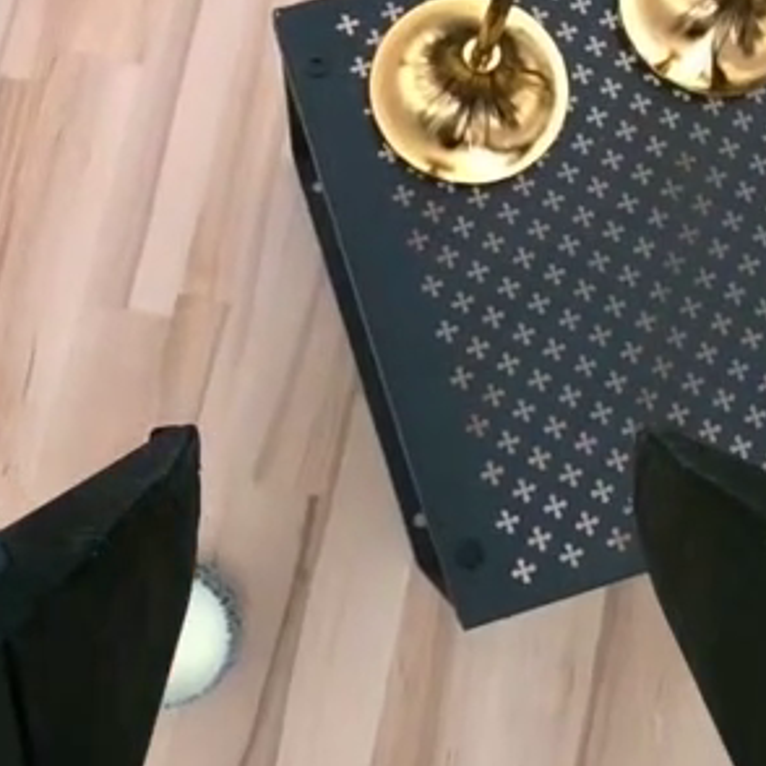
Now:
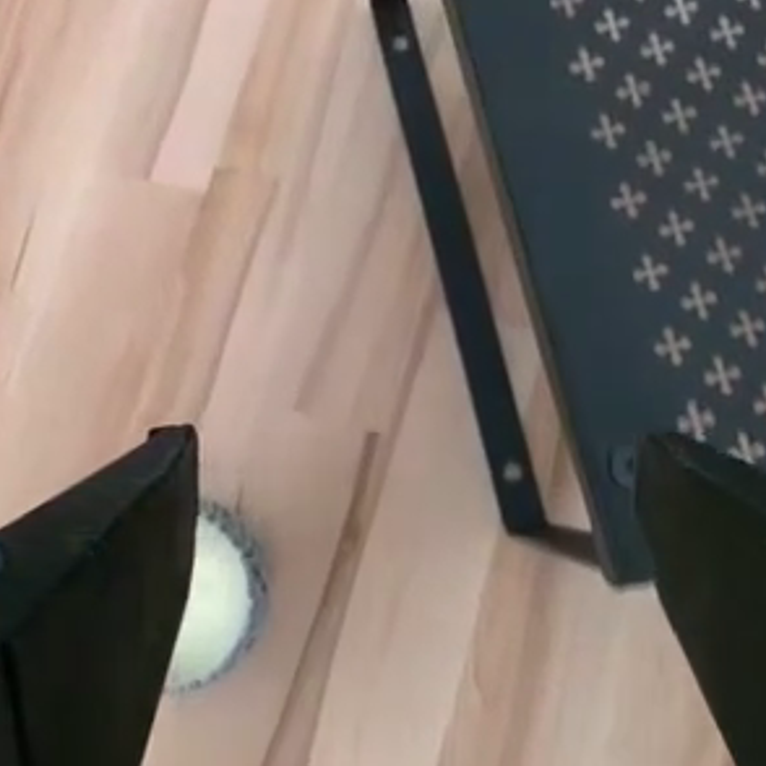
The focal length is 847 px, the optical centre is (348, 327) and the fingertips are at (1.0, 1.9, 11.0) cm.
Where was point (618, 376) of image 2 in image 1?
[456, 494]
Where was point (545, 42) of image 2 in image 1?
[404, 270]
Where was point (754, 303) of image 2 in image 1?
[543, 441]
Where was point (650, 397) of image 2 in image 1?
[476, 507]
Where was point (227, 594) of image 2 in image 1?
[210, 630]
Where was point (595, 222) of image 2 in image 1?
[439, 394]
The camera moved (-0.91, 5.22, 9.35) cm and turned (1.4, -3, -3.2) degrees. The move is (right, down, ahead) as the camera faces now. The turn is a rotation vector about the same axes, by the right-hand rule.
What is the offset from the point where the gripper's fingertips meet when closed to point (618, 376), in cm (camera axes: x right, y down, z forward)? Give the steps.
In image 1: (456, 494)
Lens distortion: small
With the camera's turn undone = (456, 494) rotated by (-1.4, 3, 3.2) degrees = (492, 524)
Shift in y = 524 - 376 = 148 px
Pixels from centre = 524 - 327 = 197 px
Depth = (focal length × move down - pixels from centre × move ahead) / shift = (847 × 5.22 - 197 × 9.35) / 148 = (4421.34 - 1841.95) / 148 = 2579.39 / 148 = 17.4 cm
Right of the camera = (x - centre x) × depth / focal length = (618 - 348) × 17.4 / 847 = 5.5 cm
Down from the camera = (y - centre y) × depth / focal length = (376 - 327) × 17.4 / 847 = 1.0 cm
Offset = (right, down, depth) - fingertips = (5.5, 1.0, 17.4) - (1.0, 1.9, 11.0) = (4.5, -0.9, 6.4) cm
Is that point where the fingertips would close? no
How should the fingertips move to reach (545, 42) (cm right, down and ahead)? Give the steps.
In image 1: (404, 270)
Lens distortion: small
With the camera's turn undone = (404, 270) rotated by (-1.4, 3, 3.2) degrees = (451, 295)
Shift in y = 295 - 42 = 253 px
Pixels from centre = 295 - 327 = -32 px
Depth = (focal length × move down - pixels from centre × move ahead) / shift = (847 × 5.22 - (-32) × 9.35) / 253 = (4421.34 - (-299.2)) / 253 = 4720.54 / 253 = 18.7 cm
Right of the camera = (x - centre x) × depth / focal length = (545 - 348) × 18.7 / 847 = 4.3 cm
Down from the camera = (y - centre y) × depth / focal length = (42 - 327) × 18.7 / 847 = -6.3 cm
Offset = (right, down, depth) - fingertips = (4.3, -6.3, 18.7) - (1.0, 1.9, 11.0) = (3.3, -8.2, 7.7) cm
Is that point where the fingertips would close? no
